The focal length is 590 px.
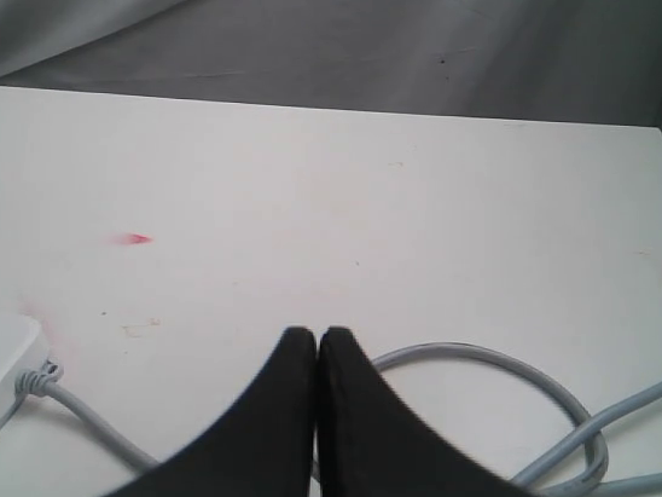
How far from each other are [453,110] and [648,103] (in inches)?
14.26

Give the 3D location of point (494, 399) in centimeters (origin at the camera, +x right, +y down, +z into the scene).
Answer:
(9.2, 8.5, 34.5)

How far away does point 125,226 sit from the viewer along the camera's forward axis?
18.55 inches

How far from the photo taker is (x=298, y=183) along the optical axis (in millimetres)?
539

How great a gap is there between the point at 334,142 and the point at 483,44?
0.656 meters

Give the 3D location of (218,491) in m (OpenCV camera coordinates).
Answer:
(-0.011, 0.024, 0.061)

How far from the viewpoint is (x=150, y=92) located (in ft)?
4.030

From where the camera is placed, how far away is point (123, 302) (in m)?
0.398

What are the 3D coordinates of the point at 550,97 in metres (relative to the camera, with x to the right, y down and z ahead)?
(0.426, -0.294, 1.177)

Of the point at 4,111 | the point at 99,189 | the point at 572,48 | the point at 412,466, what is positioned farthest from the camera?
the point at 572,48

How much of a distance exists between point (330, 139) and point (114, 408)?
0.371 metres

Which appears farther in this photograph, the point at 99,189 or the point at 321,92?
the point at 321,92

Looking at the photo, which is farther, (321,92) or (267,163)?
(321,92)

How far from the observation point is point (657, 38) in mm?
1103

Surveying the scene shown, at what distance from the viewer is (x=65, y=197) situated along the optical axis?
1.652ft

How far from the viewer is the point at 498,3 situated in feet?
3.582

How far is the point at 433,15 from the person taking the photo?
3.644 feet

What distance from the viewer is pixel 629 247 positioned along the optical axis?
1.554 ft

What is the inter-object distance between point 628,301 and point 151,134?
460mm

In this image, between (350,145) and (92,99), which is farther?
(92,99)

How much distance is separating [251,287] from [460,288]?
14.7cm

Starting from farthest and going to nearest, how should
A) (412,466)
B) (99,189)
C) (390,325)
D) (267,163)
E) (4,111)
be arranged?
(4,111)
(267,163)
(99,189)
(390,325)
(412,466)

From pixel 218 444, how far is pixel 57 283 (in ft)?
1.252
